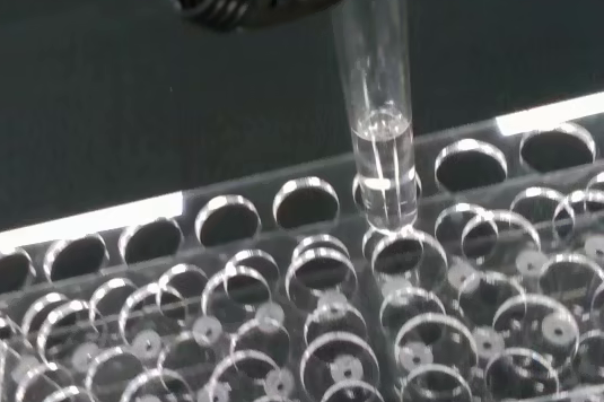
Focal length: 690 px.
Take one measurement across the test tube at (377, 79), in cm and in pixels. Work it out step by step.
Physical span ≈ 1.9 cm
Opposite edges: (343, 82), (409, 78)
Apparent span = √((409 − 343)² + (82 − 78)²) = 66 px
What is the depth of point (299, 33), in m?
0.35
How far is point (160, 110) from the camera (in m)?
0.34
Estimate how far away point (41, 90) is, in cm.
36.6
